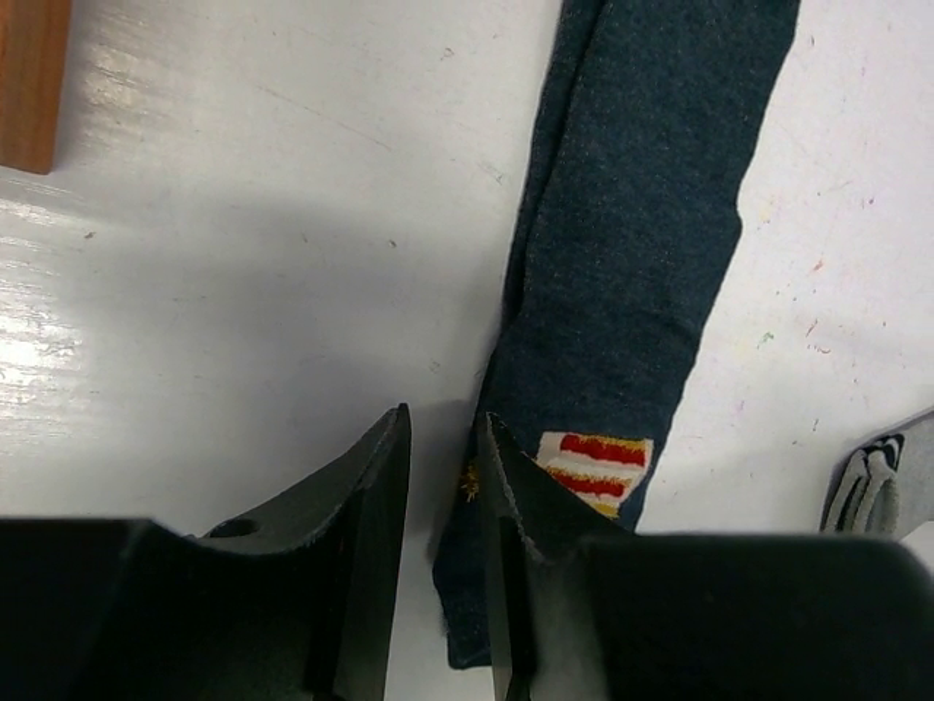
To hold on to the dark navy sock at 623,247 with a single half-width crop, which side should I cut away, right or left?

Left.

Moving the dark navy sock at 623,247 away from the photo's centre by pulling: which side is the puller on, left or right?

Right.

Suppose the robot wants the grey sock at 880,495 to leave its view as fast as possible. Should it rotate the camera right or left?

Left.

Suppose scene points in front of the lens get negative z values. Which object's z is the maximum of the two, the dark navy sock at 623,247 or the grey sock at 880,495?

The dark navy sock.

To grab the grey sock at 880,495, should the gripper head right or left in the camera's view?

Right.

